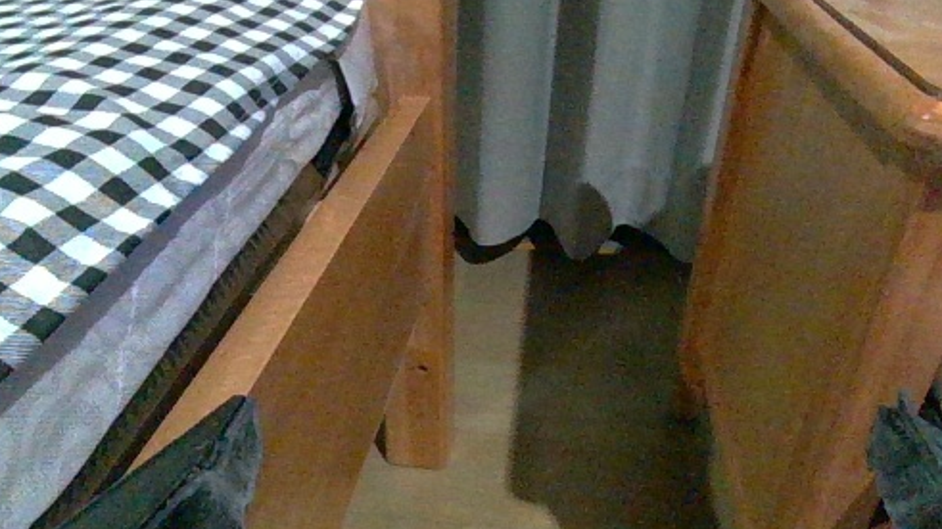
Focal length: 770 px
**Right or left: which way to slide the gripper toward the checked mattress at 54,144?**
Left, I think.

**Is the gripper going to be short of the checked mattress at 54,144 even after moving 0.2 m in the direction it points?**
Nope.

